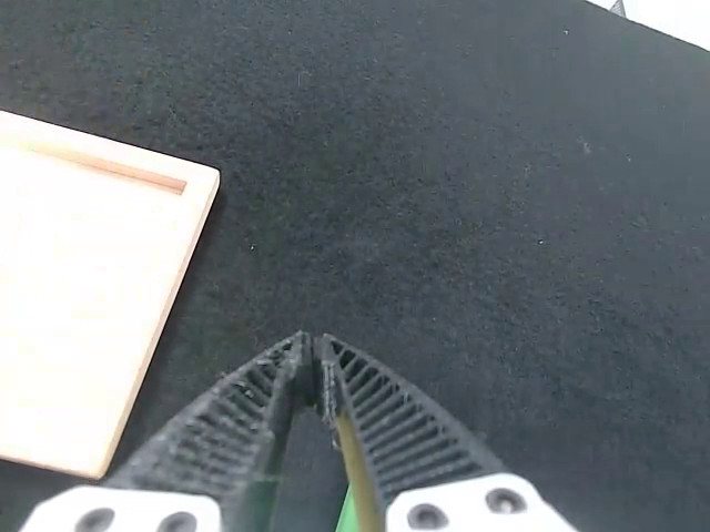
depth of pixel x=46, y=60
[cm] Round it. The depth is 22 cm.
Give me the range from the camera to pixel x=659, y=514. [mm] Roughly 183 mm.
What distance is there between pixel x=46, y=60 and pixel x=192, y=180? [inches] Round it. Best guess: 4 in.
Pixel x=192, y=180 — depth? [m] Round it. 0.21 m.
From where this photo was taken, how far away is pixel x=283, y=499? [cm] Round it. Close to 16 cm.
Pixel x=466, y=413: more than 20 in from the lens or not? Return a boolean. False
